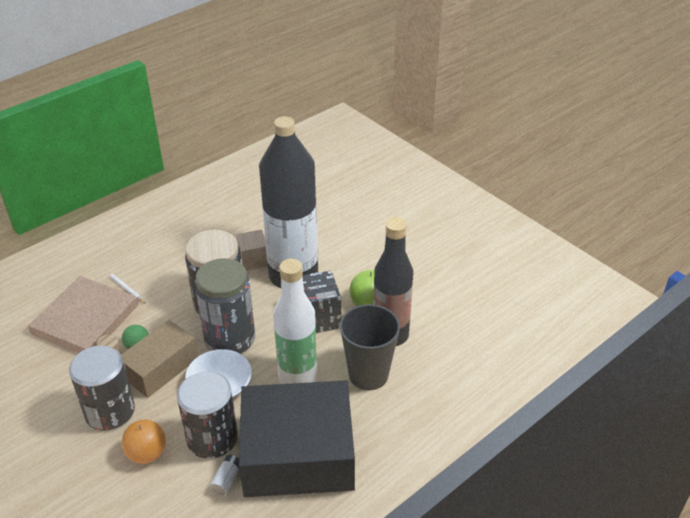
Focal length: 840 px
**Question:** the can seen at [102, 388] vs the pen seen at [126, 288], which is further away
Reply in plain English.
**Answer:** Probably the pen.

**Question:** Tell me the distance between point [73, 104] and the bottle seen at [394, 277]. Measure in m. No need to be exact. Reply in plain English.
**Answer:** 1.8 m

**Question:** What's the distance to the battery seen at [225, 475] from the camera position? Measure in m. No need to be exact. Reply in plain English.
**Answer:** About 1.1 m from the camera.

**Question:** I want to know how far the bottle seen at [394, 277] is from the camera. Measure in m. No need to be exact. Reply in plain English.
**Answer:** Close to 1.2 m.

**Question:** Tell me: point [73, 104] or point [500, 245], which is nearer the camera? Reply in plain English.
**Answer:** Point [500, 245], I think.

**Question:** How far away from the viewer does point [208, 54] sit? Measure in m. No need to be exact. Reply in plain English.
**Answer:** I'd estimate 3.8 m.

**Question:** How much distance separates the camera from point [445, 339]? Measure in m. No need to be exact. Reply in plain English.
**Answer:** I'd estimate 1.4 m.

